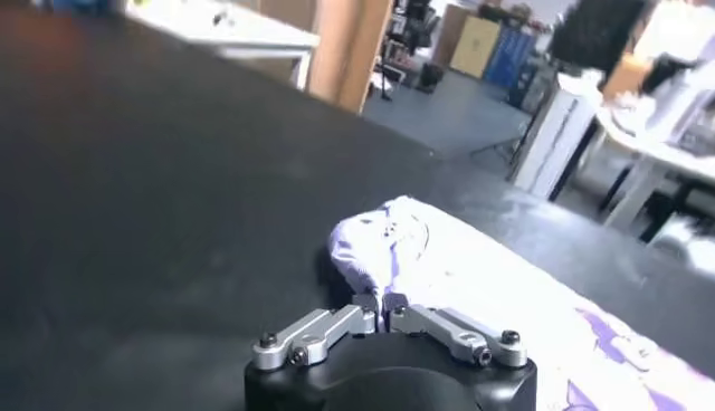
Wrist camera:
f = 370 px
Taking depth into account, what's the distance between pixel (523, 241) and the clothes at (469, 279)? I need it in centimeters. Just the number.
14

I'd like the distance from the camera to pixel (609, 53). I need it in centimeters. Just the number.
173

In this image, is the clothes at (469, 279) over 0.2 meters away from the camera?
yes

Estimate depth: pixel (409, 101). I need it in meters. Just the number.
4.39

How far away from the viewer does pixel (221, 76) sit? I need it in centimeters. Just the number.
59

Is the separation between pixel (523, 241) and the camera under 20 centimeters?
no

